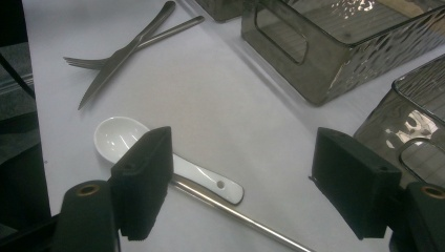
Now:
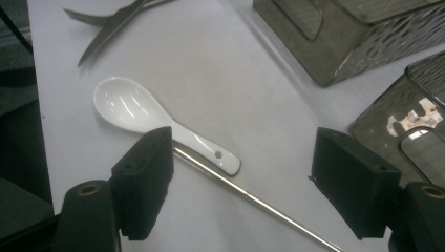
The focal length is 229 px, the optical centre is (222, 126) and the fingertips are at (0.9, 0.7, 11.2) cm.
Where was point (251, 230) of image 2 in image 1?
out of view
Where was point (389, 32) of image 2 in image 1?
[373, 49]
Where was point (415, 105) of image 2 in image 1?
[407, 117]
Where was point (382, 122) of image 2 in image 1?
[379, 136]
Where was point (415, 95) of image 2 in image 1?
[405, 107]
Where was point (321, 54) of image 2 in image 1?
[311, 75]
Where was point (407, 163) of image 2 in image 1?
[411, 175]
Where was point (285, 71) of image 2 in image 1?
[279, 94]
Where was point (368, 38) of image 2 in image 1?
[353, 57]
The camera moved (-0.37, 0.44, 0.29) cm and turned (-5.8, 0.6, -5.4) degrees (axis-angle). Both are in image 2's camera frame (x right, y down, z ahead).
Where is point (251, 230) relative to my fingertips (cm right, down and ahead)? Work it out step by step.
Match in image 1: out of view, so can't triangulate
Depth by eye ≈ 16.5 cm
Right of the camera = (x - centre x) × depth / focal length = (251 - 222) × 16.5 / 229 = 2.1 cm
Down from the camera = (y - centre y) × depth / focal length = (230 - 126) × 16.5 / 229 = 7.5 cm
From the fingertips = (right, down, depth) - fingertips = (2.1, 7.5, 16.5) - (0.9, 0.7, 11.2) = (1.2, 6.8, 5.3) cm
If I closed now, would that point be between the fingertips? no
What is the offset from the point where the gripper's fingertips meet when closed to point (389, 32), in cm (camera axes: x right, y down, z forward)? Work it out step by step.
Match in image 1: (373, 49)
Lens distortion: small
Corrected for the turn = (373, 49) rotated by (5.8, -0.6, 5.4) degrees = (383, 38)
Parallax in x = 383 - 389 = -6 px, too small to triangulate
Depth by eye ≈ 19.2 cm
Right of the camera ≈ 14.2 cm
Down from the camera ≈ -8.0 cm
From the fingertips = (right, down, depth) - fingertips = (14.2, -8.0, 19.2) - (0.9, 0.7, 11.2) = (13.3, -8.7, 8.0) cm
If I closed now, would that point be between the fingertips? no
